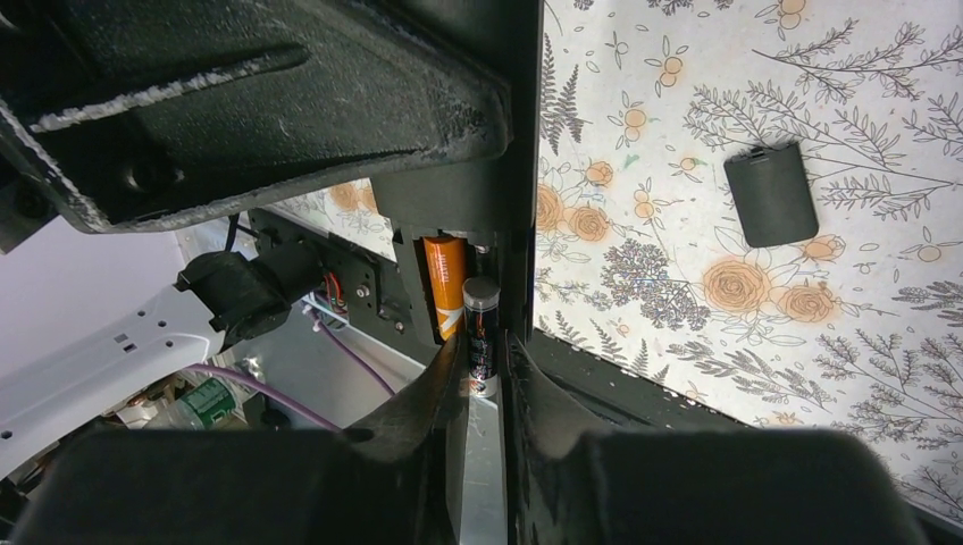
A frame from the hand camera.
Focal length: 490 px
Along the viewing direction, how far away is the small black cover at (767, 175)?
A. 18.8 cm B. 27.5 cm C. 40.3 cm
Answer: B. 27.5 cm
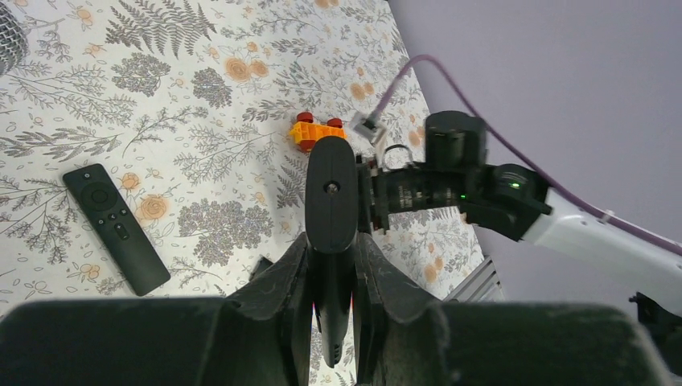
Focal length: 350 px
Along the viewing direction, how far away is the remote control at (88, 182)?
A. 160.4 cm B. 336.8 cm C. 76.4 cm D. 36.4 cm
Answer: D. 36.4 cm
